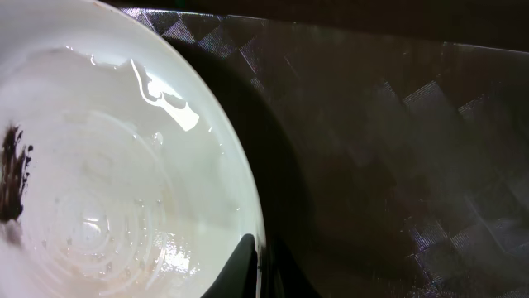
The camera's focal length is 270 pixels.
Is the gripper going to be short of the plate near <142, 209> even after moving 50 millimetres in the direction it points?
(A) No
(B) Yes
A
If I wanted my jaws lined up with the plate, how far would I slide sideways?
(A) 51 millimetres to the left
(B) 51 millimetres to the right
A
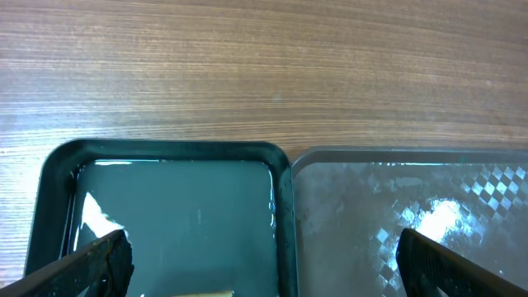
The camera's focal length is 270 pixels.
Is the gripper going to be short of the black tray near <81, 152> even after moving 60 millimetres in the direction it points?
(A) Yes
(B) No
A
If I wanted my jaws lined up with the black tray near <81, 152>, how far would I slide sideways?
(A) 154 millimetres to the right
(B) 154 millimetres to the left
B
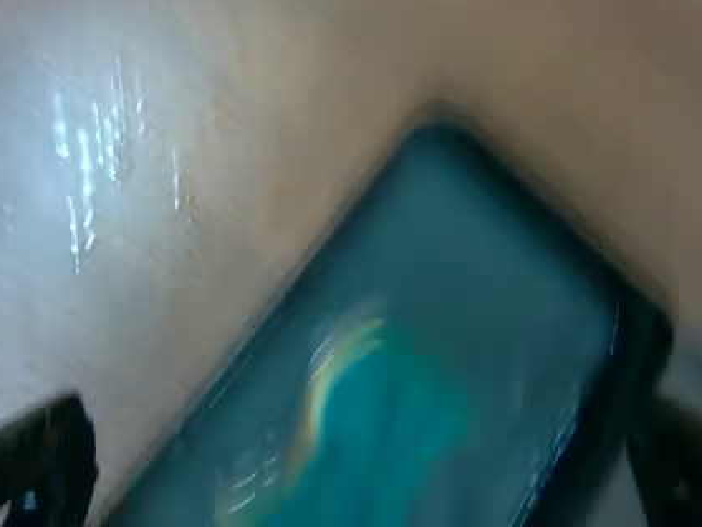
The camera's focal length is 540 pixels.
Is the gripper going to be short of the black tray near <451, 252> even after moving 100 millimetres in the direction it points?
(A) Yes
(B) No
A
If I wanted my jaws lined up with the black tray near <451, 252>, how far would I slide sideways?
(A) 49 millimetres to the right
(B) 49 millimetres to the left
A
